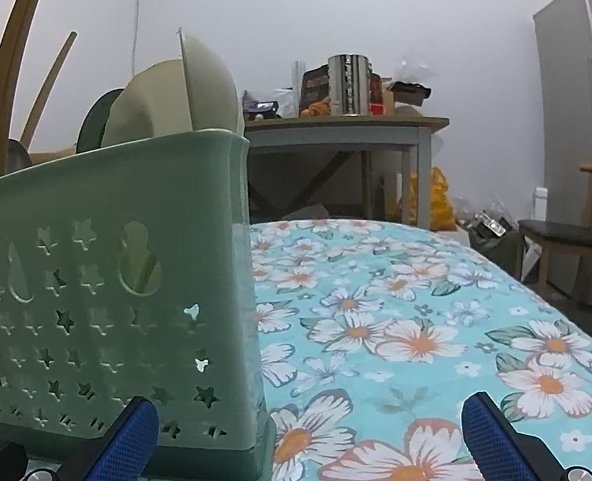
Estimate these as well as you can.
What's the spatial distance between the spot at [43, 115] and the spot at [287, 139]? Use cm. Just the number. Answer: 162.5
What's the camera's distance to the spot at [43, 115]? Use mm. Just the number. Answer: 1650
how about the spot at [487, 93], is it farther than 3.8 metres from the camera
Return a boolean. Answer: False
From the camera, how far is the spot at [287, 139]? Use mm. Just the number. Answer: 873
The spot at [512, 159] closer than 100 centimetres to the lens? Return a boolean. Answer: False
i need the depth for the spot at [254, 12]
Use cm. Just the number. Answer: 204.4
